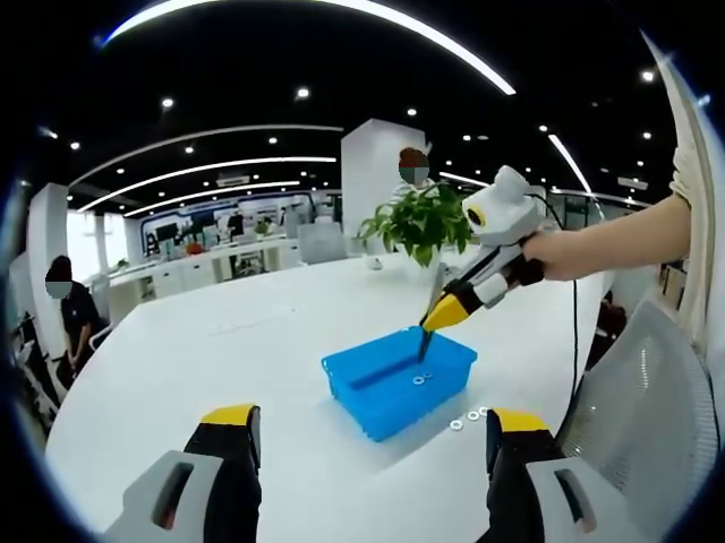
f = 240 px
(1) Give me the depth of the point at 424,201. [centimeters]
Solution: Around 70.9 cm.
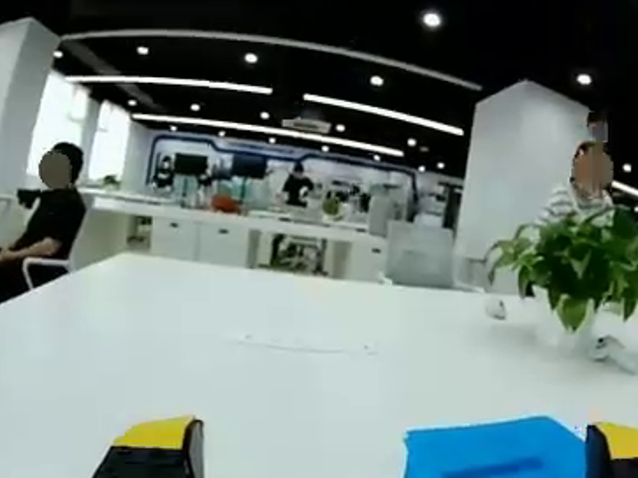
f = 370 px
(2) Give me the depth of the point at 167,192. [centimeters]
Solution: Around 506.5 cm.
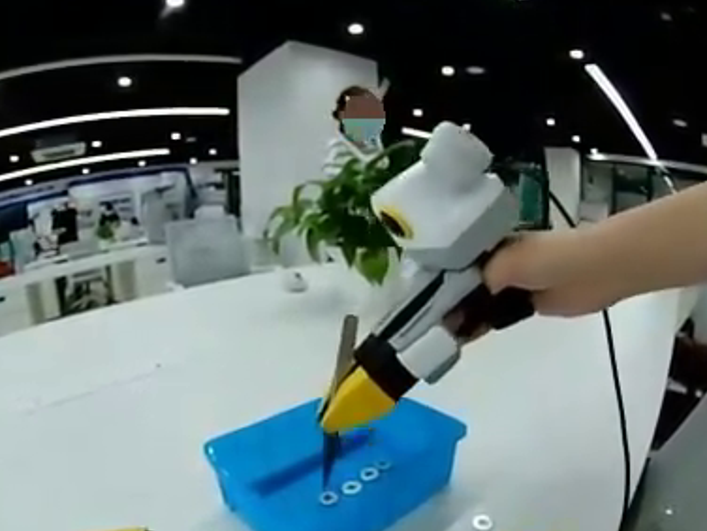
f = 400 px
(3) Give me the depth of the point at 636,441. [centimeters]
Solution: Around 30.5 cm.
